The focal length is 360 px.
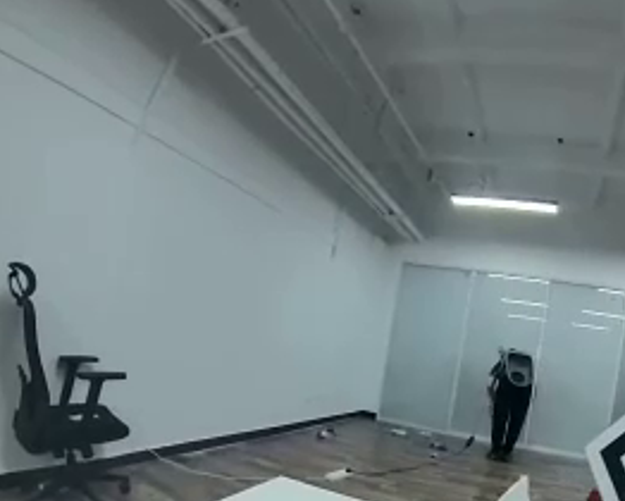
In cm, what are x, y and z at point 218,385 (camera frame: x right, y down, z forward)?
(-80.4, 101.9, 297.4)

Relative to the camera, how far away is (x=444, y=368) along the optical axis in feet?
14.16

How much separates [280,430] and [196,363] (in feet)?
3.88

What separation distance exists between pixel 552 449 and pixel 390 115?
442.1cm

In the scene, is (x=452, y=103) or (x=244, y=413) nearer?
(x=244, y=413)

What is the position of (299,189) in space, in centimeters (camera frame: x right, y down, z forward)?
(-13.4, -58.2, 380.9)

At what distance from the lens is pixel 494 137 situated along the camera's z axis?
12.873 feet

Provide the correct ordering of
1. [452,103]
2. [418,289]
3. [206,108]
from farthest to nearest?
[418,289]
[452,103]
[206,108]

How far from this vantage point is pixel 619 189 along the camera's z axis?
11.369 ft

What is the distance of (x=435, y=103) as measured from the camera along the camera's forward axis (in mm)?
3850

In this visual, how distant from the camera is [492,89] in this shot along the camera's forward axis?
331.7cm

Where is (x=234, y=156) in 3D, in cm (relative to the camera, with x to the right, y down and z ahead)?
(-62.8, -74.6, 319.8)

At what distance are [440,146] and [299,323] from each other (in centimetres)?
263.6

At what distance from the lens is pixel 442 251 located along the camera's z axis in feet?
16.26

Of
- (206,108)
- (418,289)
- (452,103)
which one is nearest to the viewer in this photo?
(206,108)

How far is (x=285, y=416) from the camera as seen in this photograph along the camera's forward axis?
3.51m

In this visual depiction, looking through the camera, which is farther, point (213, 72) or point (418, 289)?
point (418, 289)

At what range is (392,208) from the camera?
169.22 inches

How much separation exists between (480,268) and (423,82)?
7.995 feet

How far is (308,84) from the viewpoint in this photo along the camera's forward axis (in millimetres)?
3368

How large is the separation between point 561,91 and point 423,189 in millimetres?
2424

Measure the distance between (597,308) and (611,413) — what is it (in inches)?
54.95

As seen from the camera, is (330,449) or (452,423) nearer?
(330,449)
